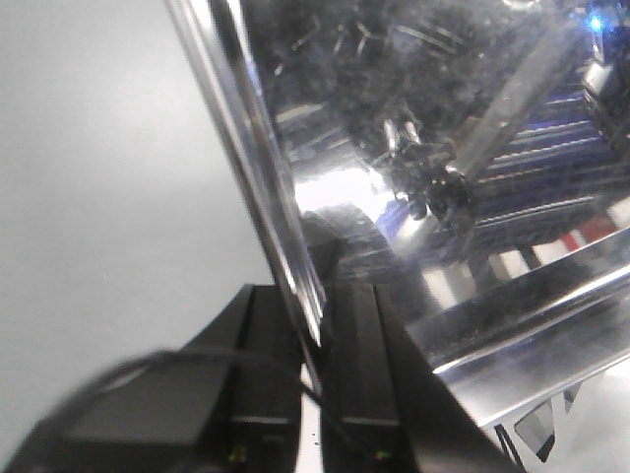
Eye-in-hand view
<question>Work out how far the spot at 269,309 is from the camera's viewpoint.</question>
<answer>The distance between the lens and the spot at 269,309 is 0.106 metres.</answer>
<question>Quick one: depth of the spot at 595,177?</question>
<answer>The camera sees the spot at 595,177 at a depth of 0.223 metres.</answer>
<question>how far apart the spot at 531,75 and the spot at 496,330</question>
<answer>Going straight from the spot at 531,75 to the spot at 496,330 covers 0.108 metres.</answer>
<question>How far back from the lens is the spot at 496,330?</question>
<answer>Measured from the camera, the spot at 496,330 is 0.210 metres away.</answer>
